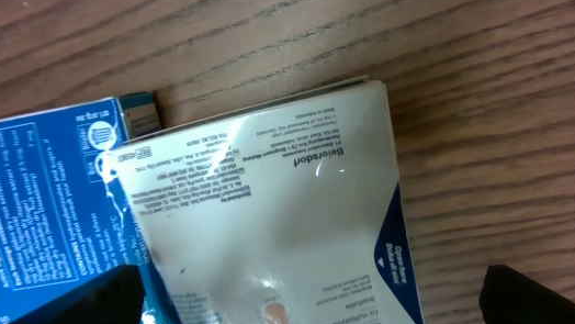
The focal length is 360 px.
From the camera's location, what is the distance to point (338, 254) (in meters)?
0.10

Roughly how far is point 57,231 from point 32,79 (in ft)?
0.21

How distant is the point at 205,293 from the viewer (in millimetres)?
110

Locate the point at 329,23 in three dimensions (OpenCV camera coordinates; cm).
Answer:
(1.5, -4.9, 12.5)

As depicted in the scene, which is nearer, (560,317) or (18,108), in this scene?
(560,317)

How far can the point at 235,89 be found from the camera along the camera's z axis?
5.31 inches

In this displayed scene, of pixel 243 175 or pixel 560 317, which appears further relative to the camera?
pixel 243 175

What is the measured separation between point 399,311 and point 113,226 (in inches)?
3.74

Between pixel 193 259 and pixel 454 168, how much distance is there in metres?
0.10

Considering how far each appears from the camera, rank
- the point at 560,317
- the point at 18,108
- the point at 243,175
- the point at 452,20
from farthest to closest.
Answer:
1. the point at 18,108
2. the point at 452,20
3. the point at 243,175
4. the point at 560,317

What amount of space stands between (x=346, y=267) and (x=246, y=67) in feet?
0.26

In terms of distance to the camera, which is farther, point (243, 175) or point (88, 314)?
point (243, 175)

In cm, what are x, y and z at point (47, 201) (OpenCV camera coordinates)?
(-7.8, 1.3, 12.0)

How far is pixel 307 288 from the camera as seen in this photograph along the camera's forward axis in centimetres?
10.7

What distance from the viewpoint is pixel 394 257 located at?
0.343ft

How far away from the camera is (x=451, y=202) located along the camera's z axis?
0.14m

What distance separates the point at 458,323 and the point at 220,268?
109 millimetres

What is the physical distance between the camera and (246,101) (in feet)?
0.44

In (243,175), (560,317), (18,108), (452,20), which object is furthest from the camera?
(18,108)

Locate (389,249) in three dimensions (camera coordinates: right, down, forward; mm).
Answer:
(30, 26, 104)

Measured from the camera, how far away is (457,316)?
0.15 m

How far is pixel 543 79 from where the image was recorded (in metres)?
0.12

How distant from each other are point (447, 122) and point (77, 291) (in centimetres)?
12.3
